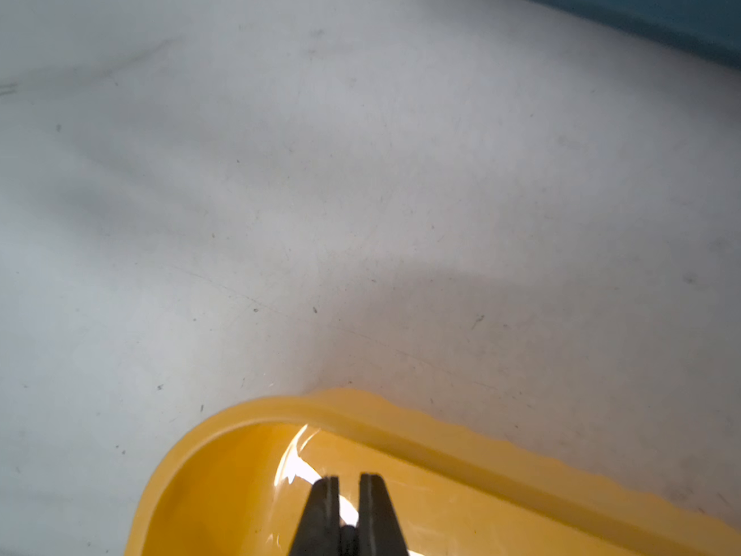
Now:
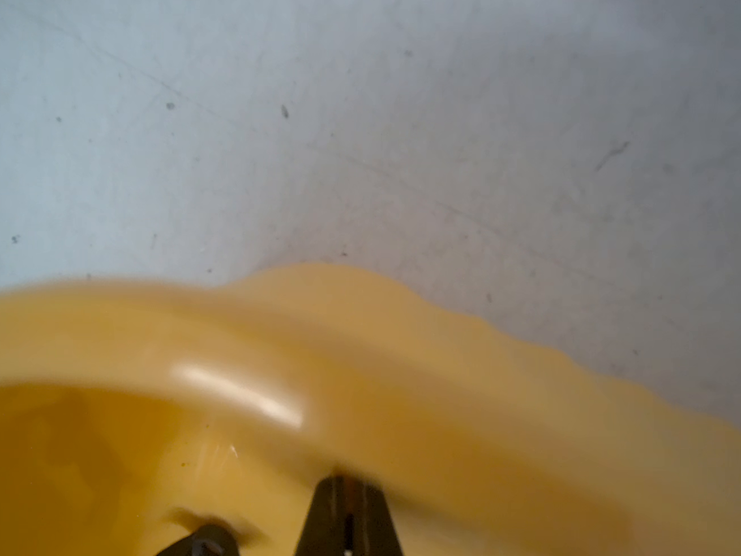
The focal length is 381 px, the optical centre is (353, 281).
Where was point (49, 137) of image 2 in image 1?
[188, 329]
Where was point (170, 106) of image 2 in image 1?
[255, 310]
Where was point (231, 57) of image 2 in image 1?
[287, 286]
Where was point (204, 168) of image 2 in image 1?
[272, 340]
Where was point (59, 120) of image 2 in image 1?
[195, 320]
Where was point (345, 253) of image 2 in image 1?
[350, 381]
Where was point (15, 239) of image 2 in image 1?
[159, 387]
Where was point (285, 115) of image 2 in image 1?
[315, 311]
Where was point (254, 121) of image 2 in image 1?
[299, 315]
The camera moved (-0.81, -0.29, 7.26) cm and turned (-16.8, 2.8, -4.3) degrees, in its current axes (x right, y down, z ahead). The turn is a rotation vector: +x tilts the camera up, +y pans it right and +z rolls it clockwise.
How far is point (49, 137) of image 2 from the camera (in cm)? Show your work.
Same point in image 1: (188, 329)
Lens distortion: small, but non-square pixels can throw off triangulation
Depth ≈ 9.2 cm
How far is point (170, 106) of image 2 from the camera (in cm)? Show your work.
Same point in image 1: (255, 310)
Lens distortion: small, but non-square pixels can throw off triangulation
Depth ≈ 8.4 cm
